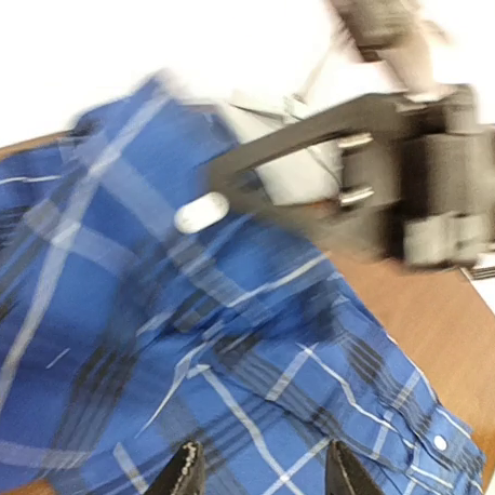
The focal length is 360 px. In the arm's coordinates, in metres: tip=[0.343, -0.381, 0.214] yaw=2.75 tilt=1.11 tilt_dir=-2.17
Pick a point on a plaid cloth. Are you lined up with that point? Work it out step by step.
Plaid cloth: pixel (104, 337)
Spot straight below the gripper: (166, 483)
Gap right in the picture ≈ -0.056 m
Gap up in the picture ≈ 0.060 m
Picture right, in the arm's axes = (cos(yaw), sin(yaw)) = (cos(2.75), sin(2.75)) = (-0.924, 0.382)
Picture up, in the arm's axes = (-sin(yaw), cos(yaw)) = (-0.382, -0.924)
Move = gap right * picture right + gap up * picture up = -0.056 * (-0.924, 0.382) + 0.060 * (-0.382, -0.924) = (0.029, -0.077) m
Target = tip + move = (0.343, -0.381) + (0.029, -0.077) = (0.372, -0.458) m
Distance to move = sqrt(0.029^2 + (-0.077)^2) = 0.082 m
Lined up (within 0.02 m)? 0.082 >= 0.02, so no
